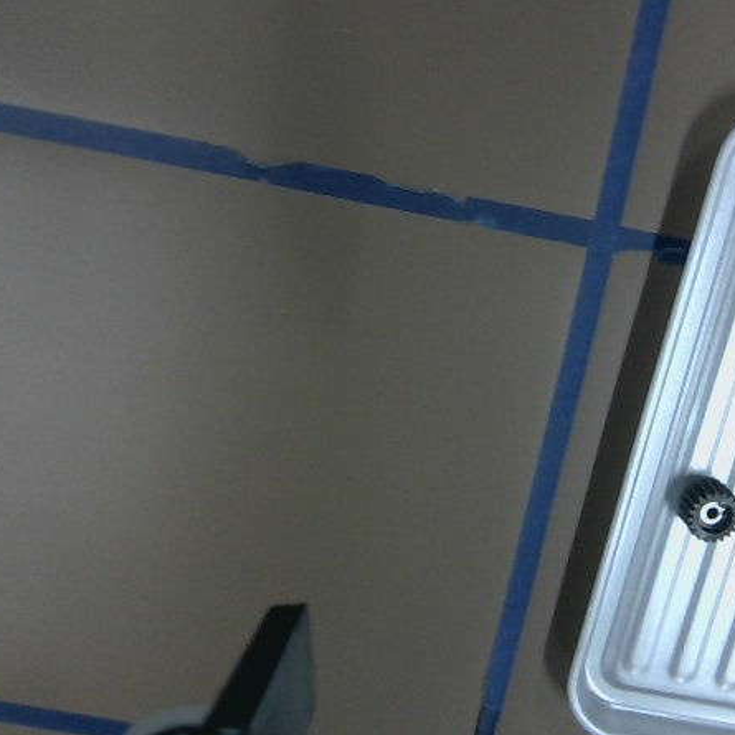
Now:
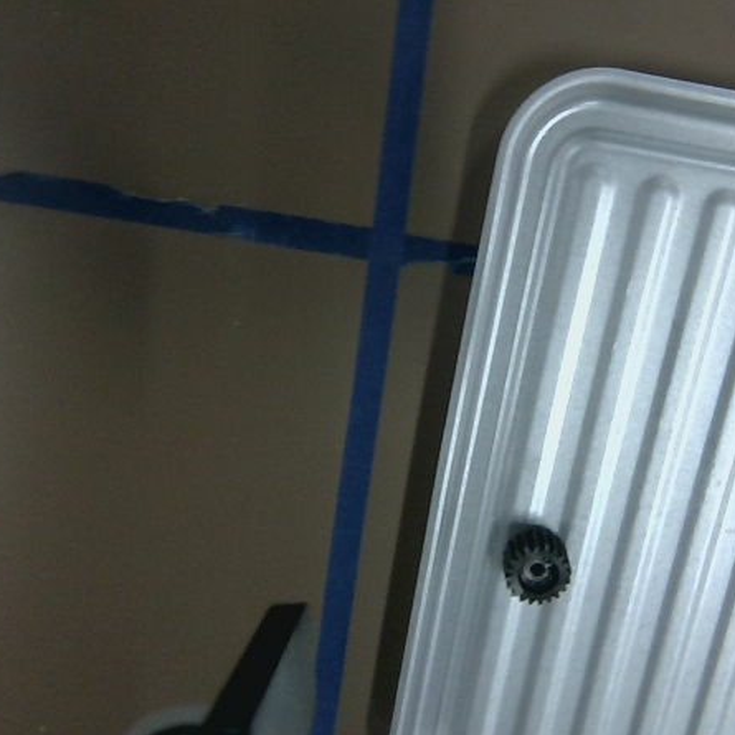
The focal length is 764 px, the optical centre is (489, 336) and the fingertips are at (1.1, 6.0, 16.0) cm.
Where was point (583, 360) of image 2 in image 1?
out of view
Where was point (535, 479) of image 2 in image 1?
[712, 438]
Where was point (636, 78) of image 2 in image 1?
out of view
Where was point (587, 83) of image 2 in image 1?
out of view
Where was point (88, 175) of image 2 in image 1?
[359, 168]
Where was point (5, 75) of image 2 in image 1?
[298, 80]
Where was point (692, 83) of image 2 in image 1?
out of view
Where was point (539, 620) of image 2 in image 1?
[711, 557]
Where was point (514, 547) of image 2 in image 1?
[694, 493]
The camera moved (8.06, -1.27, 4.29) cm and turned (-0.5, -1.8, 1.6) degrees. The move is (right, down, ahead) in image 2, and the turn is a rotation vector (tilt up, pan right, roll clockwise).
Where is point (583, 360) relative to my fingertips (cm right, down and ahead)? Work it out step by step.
Same point in image 1: out of view, so can't triangulate
Depth by eye ≈ 23.9 cm
Right of the camera = (x − centre x) × depth ÷ focal length = (583 − 489) × 23.9 ÷ 764 = 2.9 cm
Down from the camera = (y − centre y) × depth ÷ focal length = (360 − 336) × 23.9 ÷ 764 = 0.8 cm
From the fingertips = (right, down, depth) − fingertips = (2.9, 0.8, 23.9) − (1.1, 6.0, 16.0) = (1.8, -5.2, 7.9) cm
Would closing now pinch that exact spot? no
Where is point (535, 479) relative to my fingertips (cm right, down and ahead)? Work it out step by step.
Same point in image 1: (712, 438)
Lens distortion: small
With the camera's turn undone = (712, 438) rotated by (0.5, 1.8, -1.6) degrees = (741, 426)
Disparity in x = 741 − 535 = 206 px
Pixels from centre = 741 − 489 = 252 px
Depth = (focal length × move right − pixels from centre × move ahead) ÷ disparity = (764 × 8.06 − 252 × 4.29) ÷ 206 = (6157.84 − 1081.08) ÷ 206 = 5076.76 ÷ 206 = 24.6 cm
Right of the camera = (x − centre x) × depth ÷ focal length = (535 − 489) × 24.6 ÷ 764 = 1.5 cm
Down from the camera = (y − centre y) × depth ÷ focal length = (479 − 336) × 24.6 ÷ 764 = 4.6 cm
From the fingertips = (right, down, depth) − fingertips = (1.5, 4.6, 24.6) − (1.1, 6.0, 16.0) = (0.4, -1.4, 8.6) cm
Would closing now pinch that exact spot? no
